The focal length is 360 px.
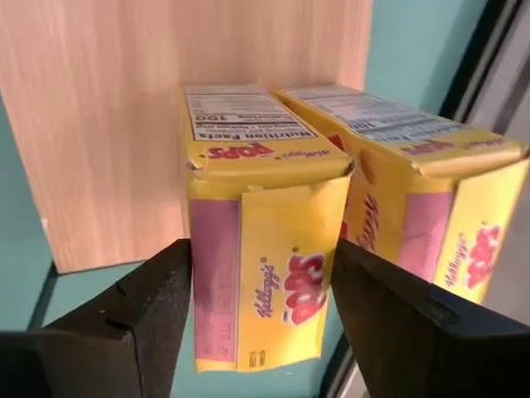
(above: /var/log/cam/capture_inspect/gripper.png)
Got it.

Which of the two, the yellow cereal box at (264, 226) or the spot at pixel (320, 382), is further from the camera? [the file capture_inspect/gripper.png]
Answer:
spot at pixel (320, 382)
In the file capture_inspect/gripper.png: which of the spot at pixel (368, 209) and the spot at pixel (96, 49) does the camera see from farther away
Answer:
spot at pixel (96, 49)
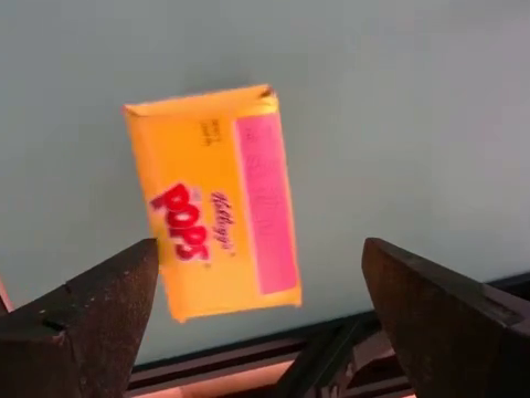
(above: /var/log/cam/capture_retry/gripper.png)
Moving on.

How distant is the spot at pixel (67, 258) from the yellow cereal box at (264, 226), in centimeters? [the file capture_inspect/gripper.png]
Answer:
16.9
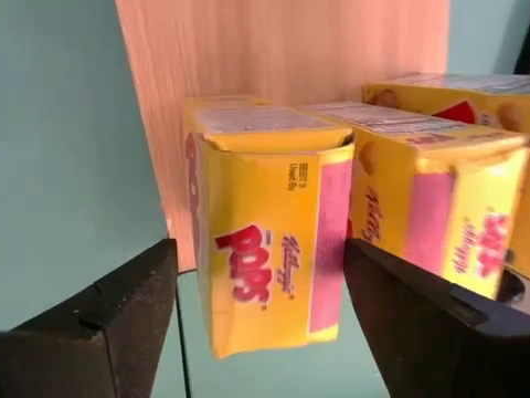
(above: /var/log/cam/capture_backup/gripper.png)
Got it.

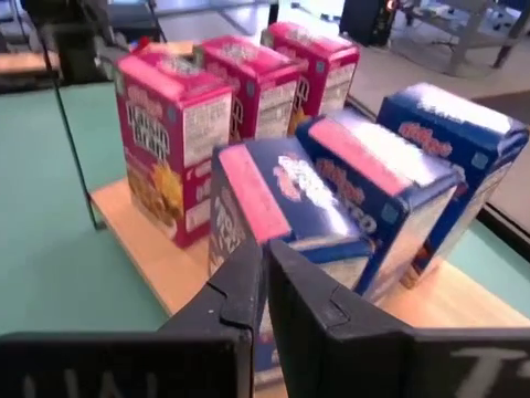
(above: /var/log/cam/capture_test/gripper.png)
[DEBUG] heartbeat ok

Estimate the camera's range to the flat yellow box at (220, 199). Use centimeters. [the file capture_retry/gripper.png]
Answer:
10.1
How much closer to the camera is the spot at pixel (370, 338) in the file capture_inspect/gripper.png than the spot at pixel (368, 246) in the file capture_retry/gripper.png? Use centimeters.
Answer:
2.1
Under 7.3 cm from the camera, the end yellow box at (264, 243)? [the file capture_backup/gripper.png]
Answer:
No
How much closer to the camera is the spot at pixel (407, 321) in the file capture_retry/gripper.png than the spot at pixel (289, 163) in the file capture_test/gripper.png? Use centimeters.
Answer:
6.9
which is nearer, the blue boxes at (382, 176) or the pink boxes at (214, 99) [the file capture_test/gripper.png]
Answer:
blue boxes
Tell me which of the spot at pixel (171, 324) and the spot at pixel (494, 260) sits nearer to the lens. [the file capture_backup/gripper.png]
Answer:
spot at pixel (494, 260)
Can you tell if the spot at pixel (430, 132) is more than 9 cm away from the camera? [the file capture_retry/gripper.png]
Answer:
Yes
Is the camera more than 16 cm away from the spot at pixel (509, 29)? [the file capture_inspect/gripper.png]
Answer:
Yes
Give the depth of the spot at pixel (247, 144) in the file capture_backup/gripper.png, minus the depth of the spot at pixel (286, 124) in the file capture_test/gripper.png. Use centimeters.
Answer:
-18.2
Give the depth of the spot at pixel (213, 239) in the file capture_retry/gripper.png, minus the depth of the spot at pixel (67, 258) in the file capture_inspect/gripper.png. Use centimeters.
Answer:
-10.5
